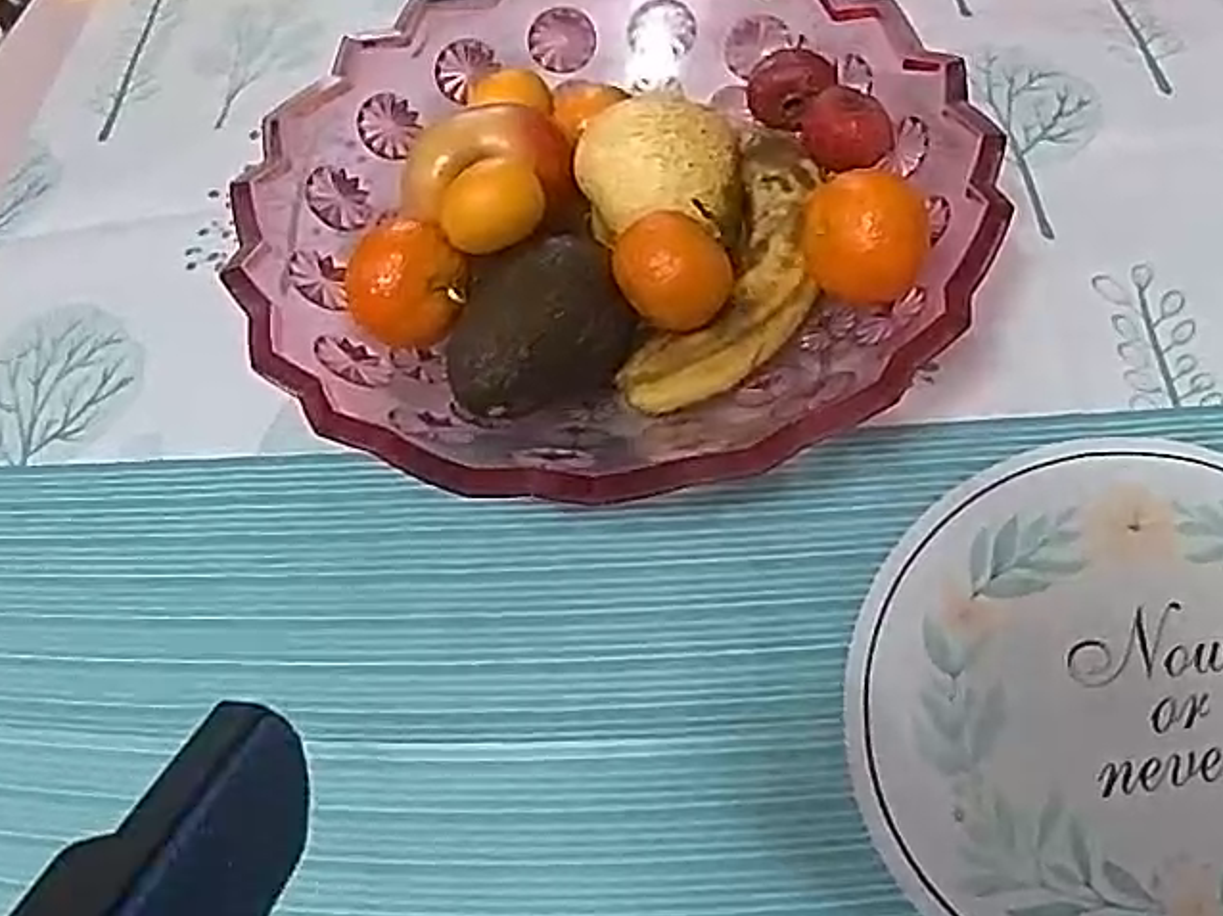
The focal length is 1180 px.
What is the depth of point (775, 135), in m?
0.46
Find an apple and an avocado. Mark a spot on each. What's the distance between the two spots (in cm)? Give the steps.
Apple: at (474, 148), depth ≈ 41.1 cm
Avocado: at (535, 326), depth ≈ 37.6 cm
Difference in the image plane ≈ 7.4 cm
Depth difference = 41.1 − 37.6 = 3.5 cm
Straight-line distance = √(difference in the image plane² + depth difference²) = √(7.4² + 3.5²) = 8.2 cm
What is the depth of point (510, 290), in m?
0.38
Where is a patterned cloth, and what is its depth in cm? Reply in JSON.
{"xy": [589, 700], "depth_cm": 36.1}
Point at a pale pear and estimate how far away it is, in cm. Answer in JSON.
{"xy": [660, 163], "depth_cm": 40.0}
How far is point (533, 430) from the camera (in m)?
0.39
